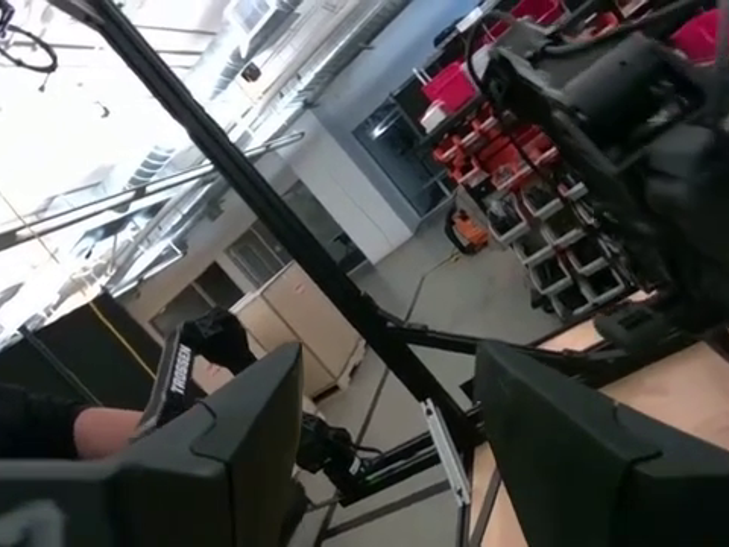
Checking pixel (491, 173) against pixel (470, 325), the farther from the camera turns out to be pixel (470, 325).
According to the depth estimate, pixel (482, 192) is 2.38 m from the camera.
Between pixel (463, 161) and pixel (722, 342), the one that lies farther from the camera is pixel (463, 161).
